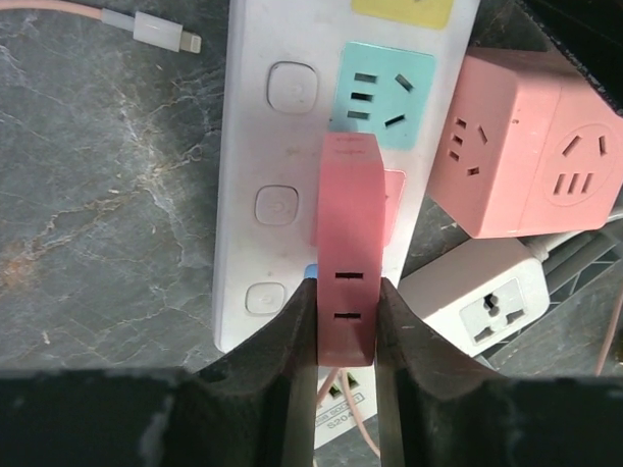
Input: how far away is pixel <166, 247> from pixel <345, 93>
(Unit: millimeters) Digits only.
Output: 102
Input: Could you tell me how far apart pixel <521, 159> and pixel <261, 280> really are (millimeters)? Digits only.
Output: 104
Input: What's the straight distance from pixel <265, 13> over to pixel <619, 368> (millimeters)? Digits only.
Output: 377
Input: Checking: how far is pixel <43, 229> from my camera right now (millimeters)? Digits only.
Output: 179
